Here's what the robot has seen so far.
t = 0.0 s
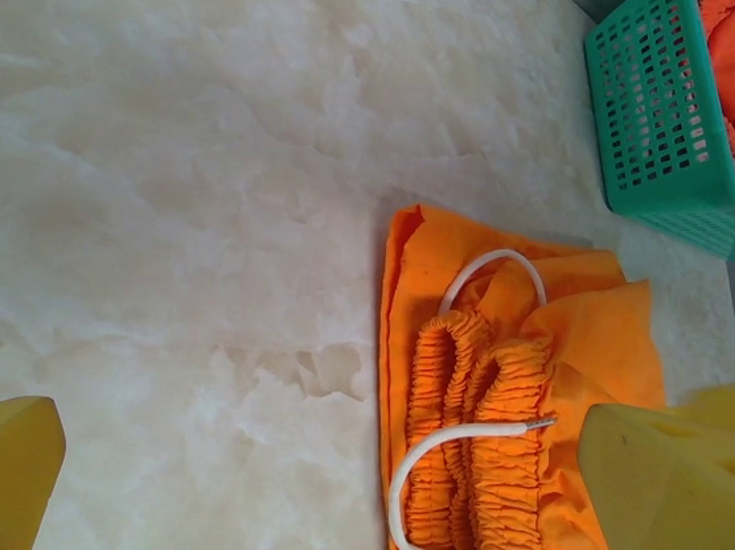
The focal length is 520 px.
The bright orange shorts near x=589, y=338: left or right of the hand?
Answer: Right for the bright orange shorts near x=589, y=338.
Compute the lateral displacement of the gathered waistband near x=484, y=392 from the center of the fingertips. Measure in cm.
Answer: Looks like 8.3 centimeters to the right.
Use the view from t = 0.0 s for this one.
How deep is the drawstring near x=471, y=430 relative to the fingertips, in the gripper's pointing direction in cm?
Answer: 11.7 centimeters or so.
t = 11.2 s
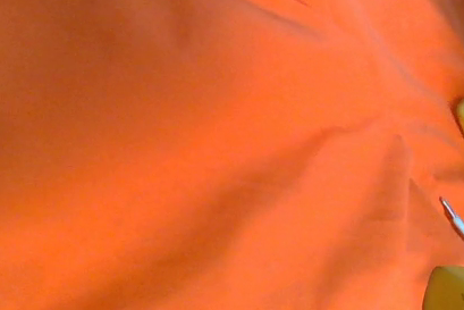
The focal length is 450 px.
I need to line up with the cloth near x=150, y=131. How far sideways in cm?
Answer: Just about 2.2 centimeters to the left.
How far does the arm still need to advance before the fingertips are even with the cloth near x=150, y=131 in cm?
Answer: 10.1 centimeters along the approach axis.
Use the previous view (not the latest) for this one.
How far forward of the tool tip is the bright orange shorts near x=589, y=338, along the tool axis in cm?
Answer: Approximately 17.0 centimeters.
